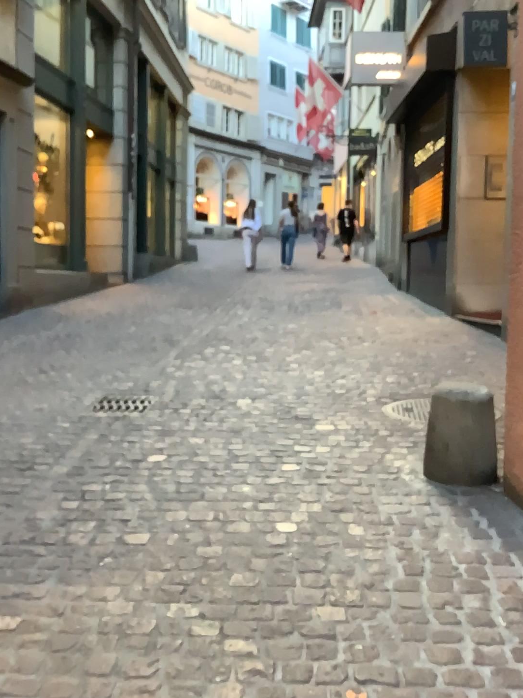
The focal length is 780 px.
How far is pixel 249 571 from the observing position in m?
2.67

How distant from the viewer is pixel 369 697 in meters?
2.00

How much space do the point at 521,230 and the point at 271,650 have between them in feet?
6.14

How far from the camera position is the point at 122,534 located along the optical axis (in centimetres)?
296

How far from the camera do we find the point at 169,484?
3.50 metres

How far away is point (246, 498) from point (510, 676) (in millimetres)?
1437

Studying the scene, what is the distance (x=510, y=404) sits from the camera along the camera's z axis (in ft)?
10.6

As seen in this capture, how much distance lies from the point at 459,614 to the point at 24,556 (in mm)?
1481

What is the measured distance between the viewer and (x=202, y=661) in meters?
2.14

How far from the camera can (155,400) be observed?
497 cm

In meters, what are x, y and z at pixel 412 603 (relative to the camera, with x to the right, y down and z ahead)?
(0.47, 0.79, 2.47)

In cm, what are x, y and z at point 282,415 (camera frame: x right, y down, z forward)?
(12, 39, 467)

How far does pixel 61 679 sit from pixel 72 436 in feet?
7.19

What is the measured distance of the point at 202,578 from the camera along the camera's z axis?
2617 millimetres

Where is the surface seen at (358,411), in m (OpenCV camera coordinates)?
(0.59, 0.38, 4.79)

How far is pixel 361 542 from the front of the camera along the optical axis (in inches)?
114
